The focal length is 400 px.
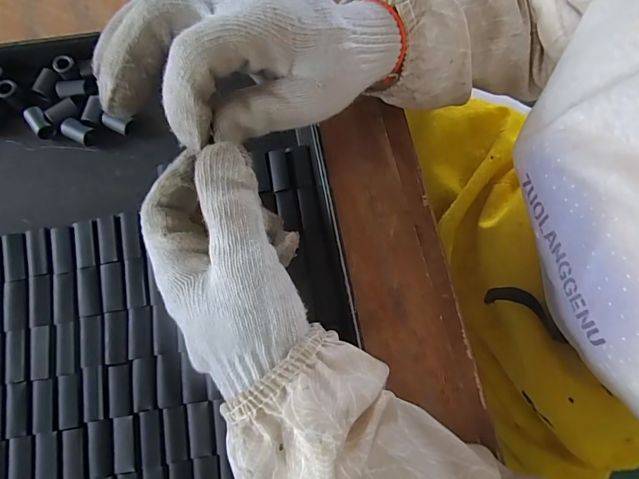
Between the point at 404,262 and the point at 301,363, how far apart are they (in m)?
0.140

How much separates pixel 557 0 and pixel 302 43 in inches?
8.18

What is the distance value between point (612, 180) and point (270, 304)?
17.4 centimetres

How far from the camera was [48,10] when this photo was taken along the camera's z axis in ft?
1.062

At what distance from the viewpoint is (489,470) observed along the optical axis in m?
0.208

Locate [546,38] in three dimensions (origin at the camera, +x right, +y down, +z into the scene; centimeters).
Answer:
(16.6, -14.7, 29.5)

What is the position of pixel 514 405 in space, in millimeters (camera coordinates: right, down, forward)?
(196, 168, 406)

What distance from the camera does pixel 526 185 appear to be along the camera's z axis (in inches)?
10.55

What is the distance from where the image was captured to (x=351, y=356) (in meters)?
0.190

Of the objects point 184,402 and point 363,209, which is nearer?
point 184,402

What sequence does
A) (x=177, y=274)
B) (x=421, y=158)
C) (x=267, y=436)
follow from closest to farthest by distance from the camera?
(x=267, y=436)
(x=177, y=274)
(x=421, y=158)

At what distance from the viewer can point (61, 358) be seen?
25.0 centimetres

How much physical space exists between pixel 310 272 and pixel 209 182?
0.366 feet

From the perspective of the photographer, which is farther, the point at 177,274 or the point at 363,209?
the point at 363,209

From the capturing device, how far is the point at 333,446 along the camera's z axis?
15.4cm

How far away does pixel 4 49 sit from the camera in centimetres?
29.2

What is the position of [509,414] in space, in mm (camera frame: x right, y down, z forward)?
(192, 176, 404)

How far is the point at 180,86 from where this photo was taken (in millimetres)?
174

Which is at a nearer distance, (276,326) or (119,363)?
(276,326)

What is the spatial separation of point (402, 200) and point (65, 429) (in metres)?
0.265

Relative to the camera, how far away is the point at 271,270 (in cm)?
18.1

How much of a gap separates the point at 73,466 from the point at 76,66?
0.270 meters

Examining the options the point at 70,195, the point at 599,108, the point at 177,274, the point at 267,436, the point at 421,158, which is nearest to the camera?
the point at 267,436
